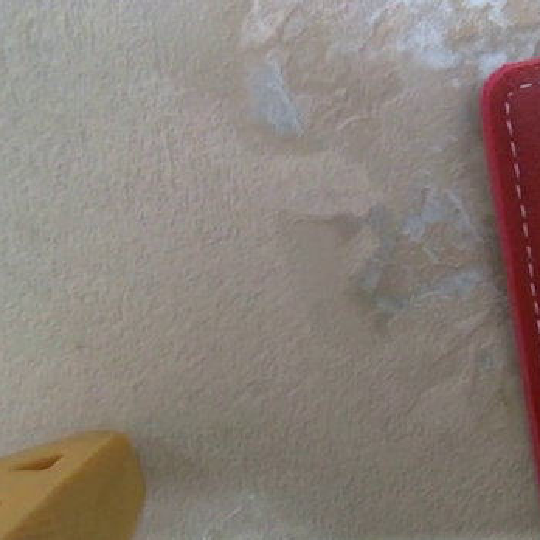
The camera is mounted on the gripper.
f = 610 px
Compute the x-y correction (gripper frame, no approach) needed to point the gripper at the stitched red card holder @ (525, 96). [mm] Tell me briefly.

You'd move 24 mm right and 51 mm up.

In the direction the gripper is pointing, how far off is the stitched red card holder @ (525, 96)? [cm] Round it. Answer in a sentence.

In the gripper's forward direction, the gap from the tips to the stitched red card holder @ (525, 96) measures 2 cm.

